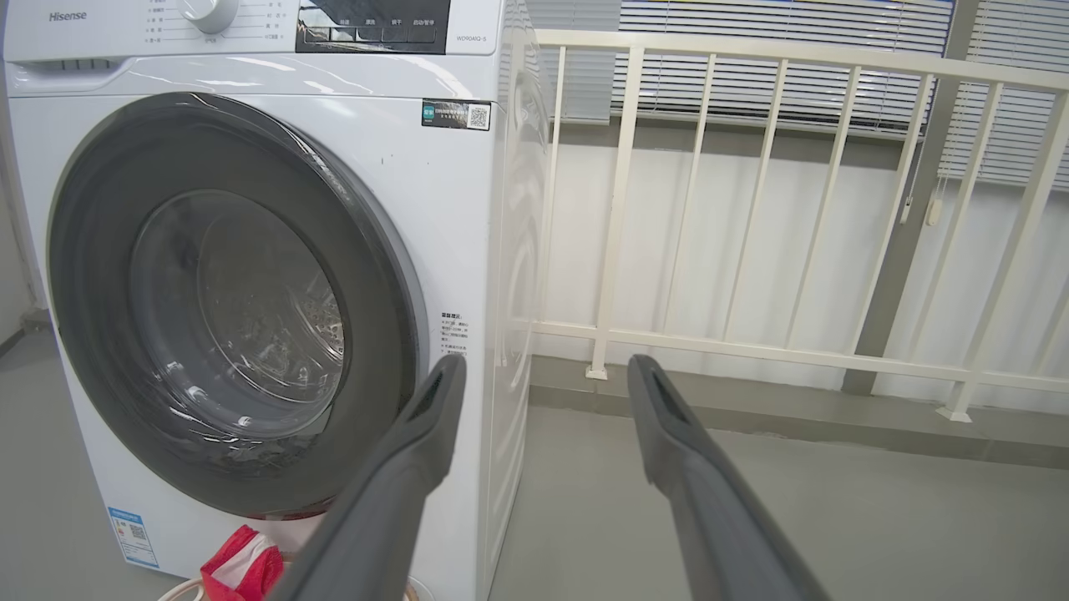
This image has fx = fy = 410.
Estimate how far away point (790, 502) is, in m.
0.95
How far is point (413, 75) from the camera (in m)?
0.38
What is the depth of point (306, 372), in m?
0.52
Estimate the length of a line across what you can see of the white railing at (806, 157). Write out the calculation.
True size ≈ 87.7 cm
Opposite edges: (791, 362), (815, 44)
Size in the image = √((815 - 791)² + (362 - 44)²) = 319 px
